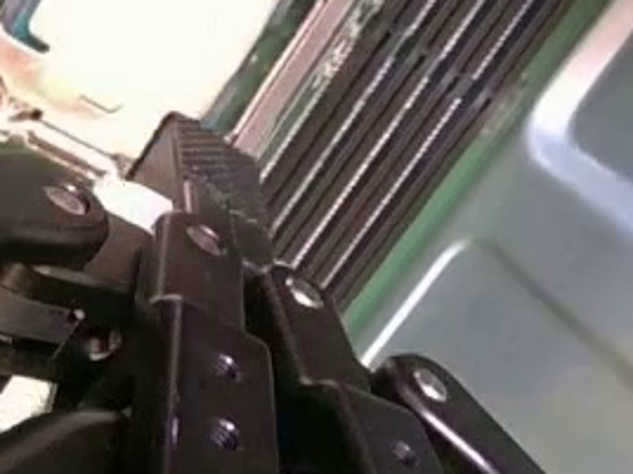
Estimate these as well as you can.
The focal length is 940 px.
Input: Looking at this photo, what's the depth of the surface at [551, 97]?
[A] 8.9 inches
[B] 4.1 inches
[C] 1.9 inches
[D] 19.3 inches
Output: [A]
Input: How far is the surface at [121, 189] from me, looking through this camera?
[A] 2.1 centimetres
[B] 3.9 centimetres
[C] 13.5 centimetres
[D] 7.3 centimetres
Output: [C]
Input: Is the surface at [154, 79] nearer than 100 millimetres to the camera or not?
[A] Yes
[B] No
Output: [B]
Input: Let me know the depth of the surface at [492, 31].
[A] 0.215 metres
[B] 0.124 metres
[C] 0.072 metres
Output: [A]
